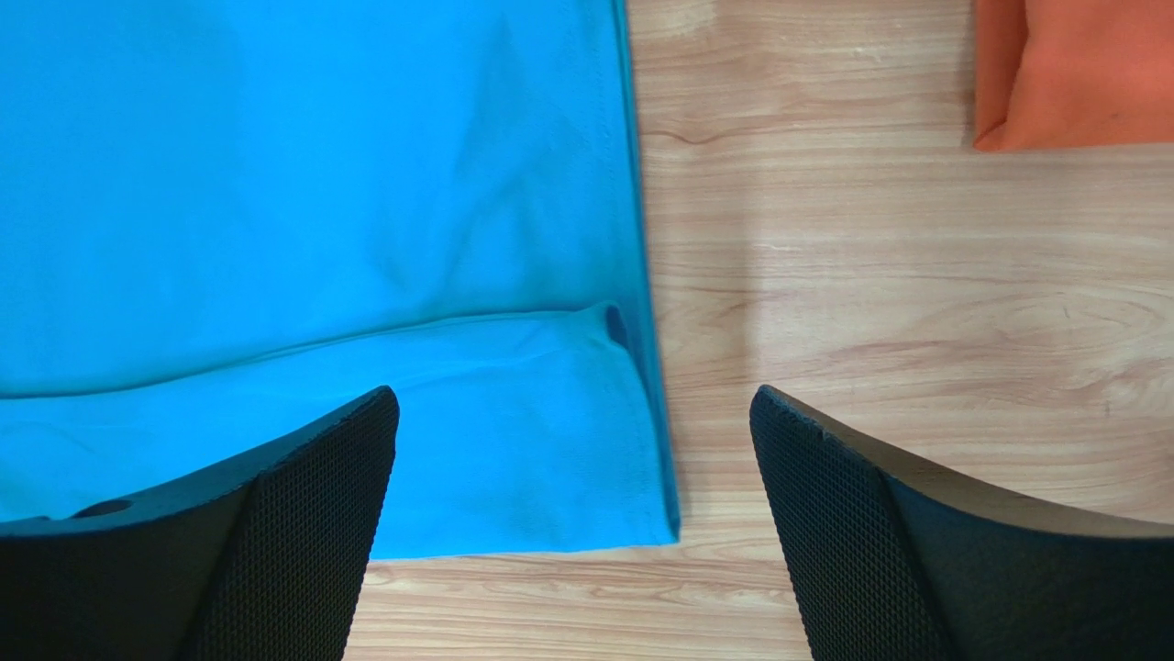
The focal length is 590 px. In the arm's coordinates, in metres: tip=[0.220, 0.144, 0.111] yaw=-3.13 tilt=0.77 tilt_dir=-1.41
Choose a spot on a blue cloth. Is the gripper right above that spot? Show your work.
Blue cloth: pixel (319, 182)
Going straight down, the gripper lands at: (613, 342)
Error right in the picture ≈ -0.127 m
Error up in the picture ≈ 0.067 m
Picture right, in the arm's axes = (cos(yaw), sin(yaw)) = (cos(-3.13), sin(-3.13)) = (-1.000, -0.012)
Picture up, in the arm's axes = (-sin(yaw), cos(yaw)) = (0.012, -1.000)
Move = error right · picture right + error up · picture up = -0.127 · (-1.000, -0.012) + 0.067 · (0.012, -1.000) = (0.128, -0.065) m
New position = tip + move = (0.220, 0.144) + (0.128, -0.065) = (0.348, 0.079) m
Length of the move = √(0.128² + (-0.065)²) = 0.144 m
Lined up (within 0.02 m)? 0.144 ≥ 0.02, so no
